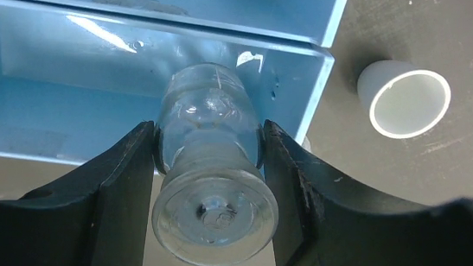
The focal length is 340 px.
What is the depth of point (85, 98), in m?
0.20
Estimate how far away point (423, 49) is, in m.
0.22
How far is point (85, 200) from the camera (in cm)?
6.4
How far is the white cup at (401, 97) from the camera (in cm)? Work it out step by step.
Physical span ≈ 4.3 cm
Edge pixels: (387, 135), (413, 65)
Span in pixels = √((413 - 387)² + (135 - 65)²) = 75 px
Depth = focal length × physical span / span in pixels = 340 × 4.3 / 75 = 19.5 cm
